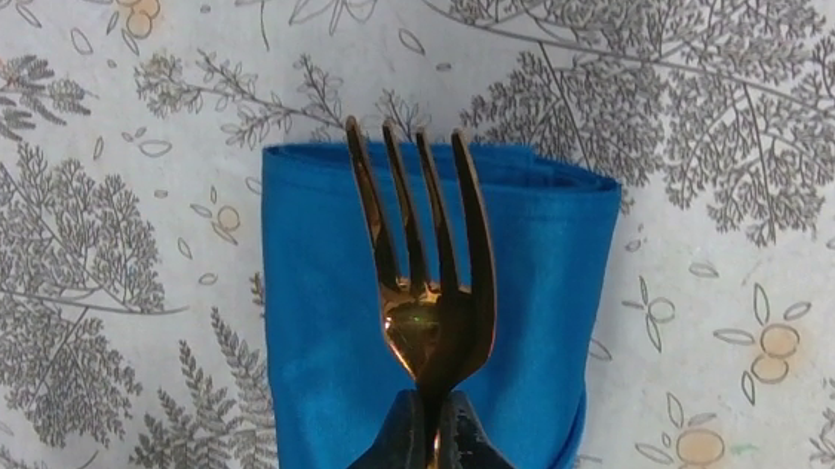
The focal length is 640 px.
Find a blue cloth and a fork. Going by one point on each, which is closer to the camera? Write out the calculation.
Blue cloth: at (550, 202), depth ≈ 15.9 cm
Fork: at (438, 313), depth ≈ 13.3 cm
Depths: 13.3 < 15.9
Closer: fork
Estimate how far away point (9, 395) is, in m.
0.24
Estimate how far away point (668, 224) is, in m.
0.17
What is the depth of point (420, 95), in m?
0.18
